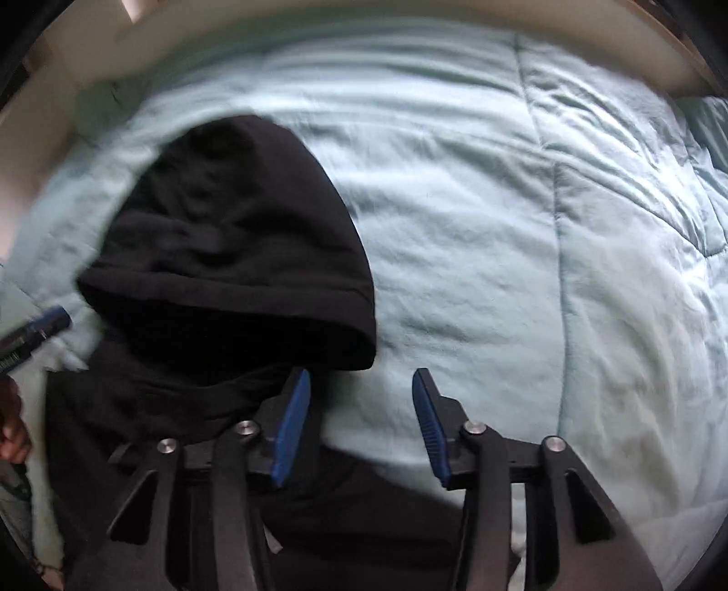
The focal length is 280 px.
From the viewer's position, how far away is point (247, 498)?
0.048m

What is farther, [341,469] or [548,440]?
[341,469]

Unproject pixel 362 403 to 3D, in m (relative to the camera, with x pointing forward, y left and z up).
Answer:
(0.148, 0.002, -0.057)

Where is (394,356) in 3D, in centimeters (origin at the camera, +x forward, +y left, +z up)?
(15.5, -1.7, -3.1)

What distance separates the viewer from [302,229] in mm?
139

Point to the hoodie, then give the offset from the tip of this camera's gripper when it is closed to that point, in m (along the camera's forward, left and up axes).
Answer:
(237, 245), offset (0.013, 0.072, 0.067)

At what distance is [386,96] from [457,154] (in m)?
0.108

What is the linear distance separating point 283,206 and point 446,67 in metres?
0.280

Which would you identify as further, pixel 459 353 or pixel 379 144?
pixel 379 144

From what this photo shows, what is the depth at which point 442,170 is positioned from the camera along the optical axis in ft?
0.642

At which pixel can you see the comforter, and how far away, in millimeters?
(523, 227), 175 millimeters

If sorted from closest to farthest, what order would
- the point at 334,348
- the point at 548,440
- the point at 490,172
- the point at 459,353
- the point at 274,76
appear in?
1. the point at 548,440
2. the point at 334,348
3. the point at 459,353
4. the point at 490,172
5. the point at 274,76

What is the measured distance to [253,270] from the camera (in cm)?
13.6

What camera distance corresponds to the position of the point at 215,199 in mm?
151

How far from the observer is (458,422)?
7.8 centimetres

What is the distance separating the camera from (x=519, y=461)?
6.3cm

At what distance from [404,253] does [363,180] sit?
0.230 feet

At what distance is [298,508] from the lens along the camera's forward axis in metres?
0.123

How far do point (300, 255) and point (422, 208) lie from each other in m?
0.097
